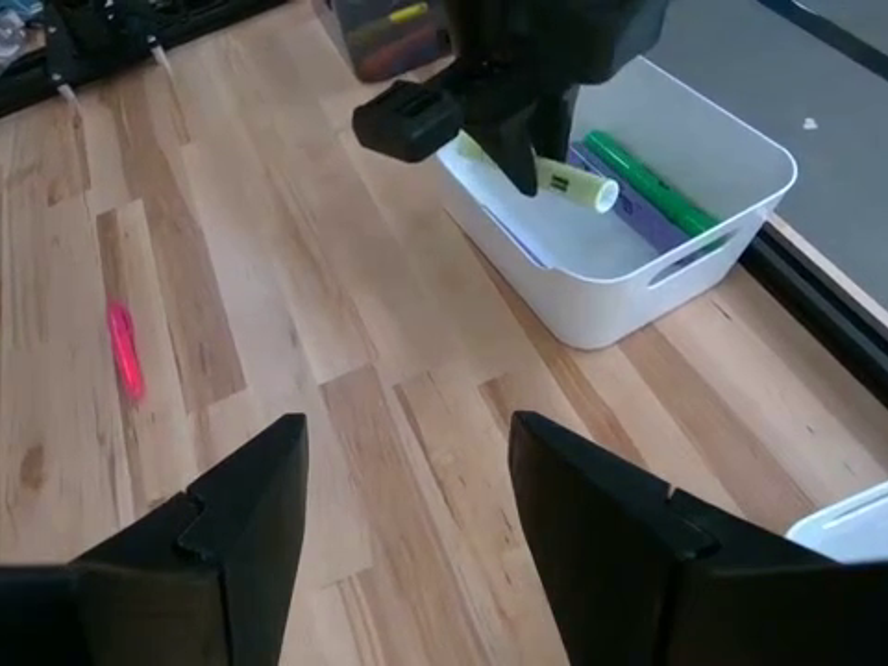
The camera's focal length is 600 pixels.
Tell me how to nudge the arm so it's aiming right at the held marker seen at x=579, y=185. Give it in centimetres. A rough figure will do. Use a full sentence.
Pointing the fingers straight at the held marker seen at x=579, y=185 calls for a shift of 11 centimetres to the right and 2 centimetres up.

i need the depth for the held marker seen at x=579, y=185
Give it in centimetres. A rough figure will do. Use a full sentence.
The estimated depth of the held marker seen at x=579, y=185 from the camera is 33 centimetres.

